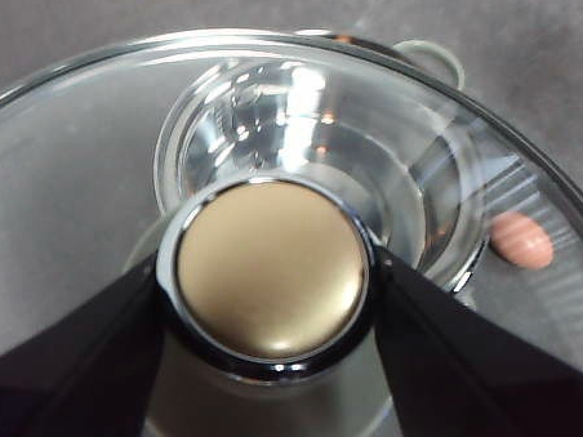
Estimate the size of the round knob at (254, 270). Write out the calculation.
Physical size ≈ 3.4 cm
Edge pixels: (177, 270), (365, 270)
Size in pixels = 365 - 177 = 188 px
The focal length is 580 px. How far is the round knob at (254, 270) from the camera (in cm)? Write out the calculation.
Distance = focal length × physical size / size in pixels = 580 × 3.4 / 188 = 10.5 cm
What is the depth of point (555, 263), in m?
0.521
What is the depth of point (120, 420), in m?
0.097
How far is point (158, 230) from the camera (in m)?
0.143
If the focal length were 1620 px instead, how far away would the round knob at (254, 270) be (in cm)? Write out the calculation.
Distance = focal length × physical size / size in pixels = 1620 × 3.4 / 188 = 29.3 cm
